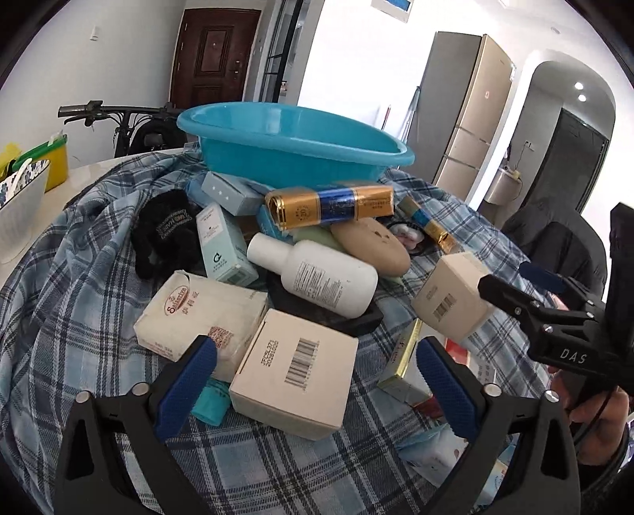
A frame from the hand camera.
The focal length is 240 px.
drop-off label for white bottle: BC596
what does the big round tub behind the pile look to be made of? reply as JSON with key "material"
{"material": "plastic"}
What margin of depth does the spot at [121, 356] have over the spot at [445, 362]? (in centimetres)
Roughly 3.8 cm.
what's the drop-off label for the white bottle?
The white bottle's drop-off label is BC596.
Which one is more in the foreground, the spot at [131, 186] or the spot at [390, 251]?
The nearer one is the spot at [390, 251].
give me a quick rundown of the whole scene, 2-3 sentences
A pile of small boxes, a white bottle, soap-like bars and other packets sits on a rumpled plaid cloth, with a wide tub behind it. Black gripper arms with blue pads reach in from the bottom and right, and a hand is partly visible at the right edge. Behind is a white-walled room with a door, bicycle handlebars, a fridge and an arched opening or mirror.
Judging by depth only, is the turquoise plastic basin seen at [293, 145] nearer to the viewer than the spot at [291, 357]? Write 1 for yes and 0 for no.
0
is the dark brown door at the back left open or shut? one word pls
Shut
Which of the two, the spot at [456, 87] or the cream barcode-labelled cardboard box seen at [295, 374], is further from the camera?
The spot at [456, 87] is further.
